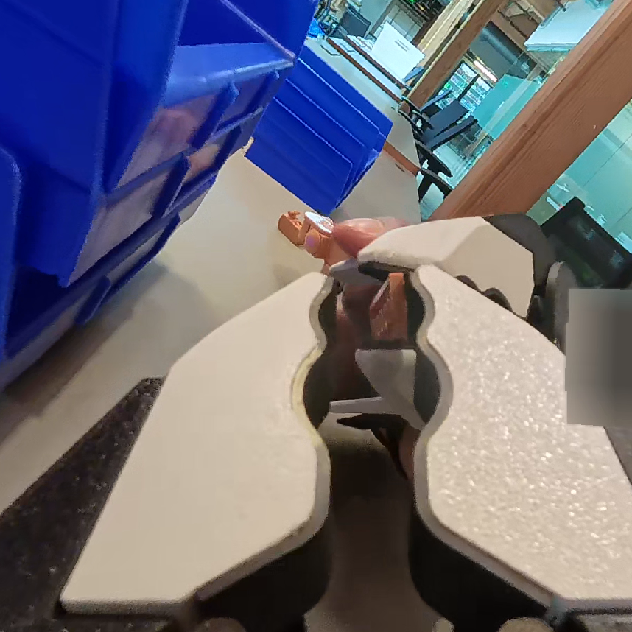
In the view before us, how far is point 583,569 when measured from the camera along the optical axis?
63mm

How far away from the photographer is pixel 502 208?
166.8cm

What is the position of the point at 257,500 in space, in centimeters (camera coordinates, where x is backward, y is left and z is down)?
(-7.5, 0.7, 2.3)

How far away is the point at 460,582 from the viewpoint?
68mm

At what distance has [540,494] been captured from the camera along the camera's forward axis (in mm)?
72

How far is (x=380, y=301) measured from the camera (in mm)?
161

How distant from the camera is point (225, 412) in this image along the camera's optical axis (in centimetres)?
9.0

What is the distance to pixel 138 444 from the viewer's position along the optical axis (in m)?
0.09

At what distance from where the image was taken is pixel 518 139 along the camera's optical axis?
158.3cm

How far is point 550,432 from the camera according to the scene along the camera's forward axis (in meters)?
0.08
